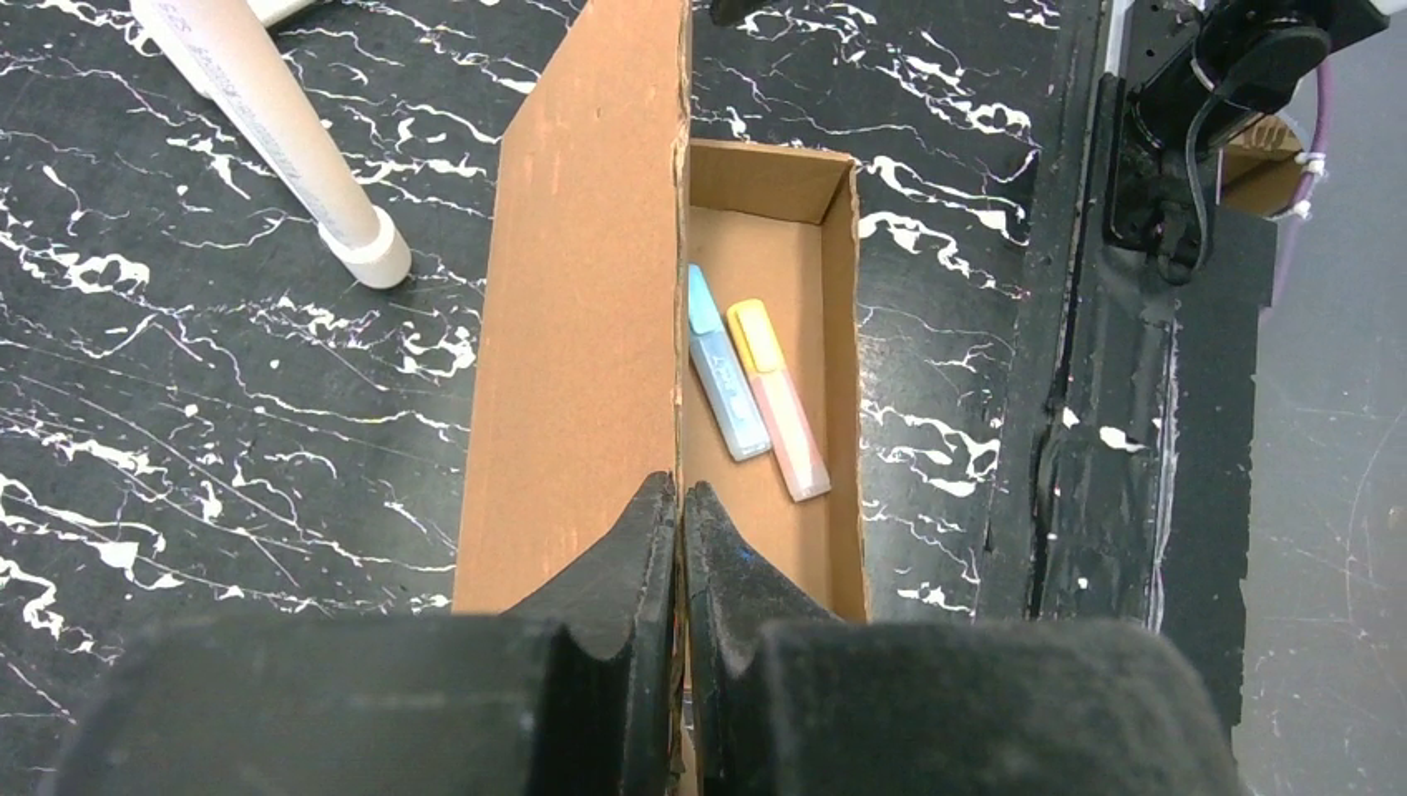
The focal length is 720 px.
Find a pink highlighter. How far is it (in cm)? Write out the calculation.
Pixel: (749, 324)
Endpoints: (742, 302), (813, 496)
Apparent size = sqrt((813 - 742)^2 + (496 - 302)^2) = 207 px
Real size: about 11.5 cm
Distance = focal length * real size / apparent size = 720 * 11.5 / 207 = 40.0 cm
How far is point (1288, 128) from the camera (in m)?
0.492
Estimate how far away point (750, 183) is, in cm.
41.9
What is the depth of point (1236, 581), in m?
0.411
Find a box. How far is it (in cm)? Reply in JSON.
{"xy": [632, 199], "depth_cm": 17.9}
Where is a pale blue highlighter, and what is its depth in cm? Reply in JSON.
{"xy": [710, 344], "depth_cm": 40.7}
